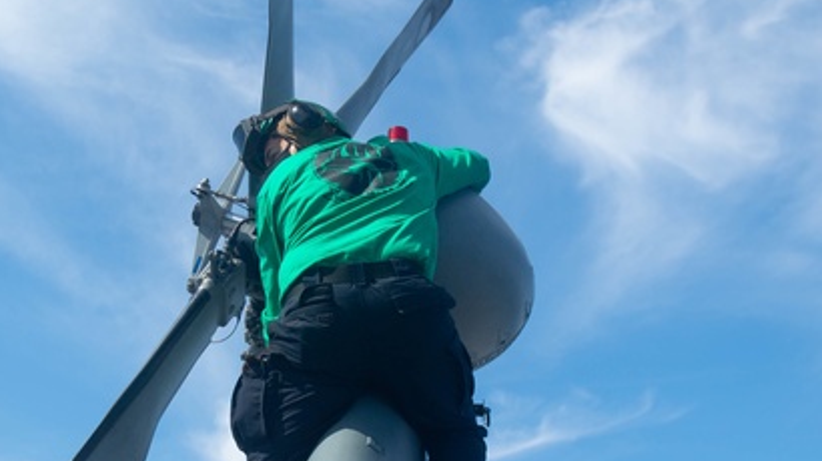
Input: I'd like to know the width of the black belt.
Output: The width of the black belt is 5 cm.
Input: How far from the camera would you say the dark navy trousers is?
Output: The dark navy trousers is at a depth of 440 cm.
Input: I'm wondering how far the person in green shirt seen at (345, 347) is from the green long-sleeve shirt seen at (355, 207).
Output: In the real scene, the green long-sleeve shirt seen at (355, 207) and the person in green shirt seen at (345, 347) are separated by 38 cm, point to point.
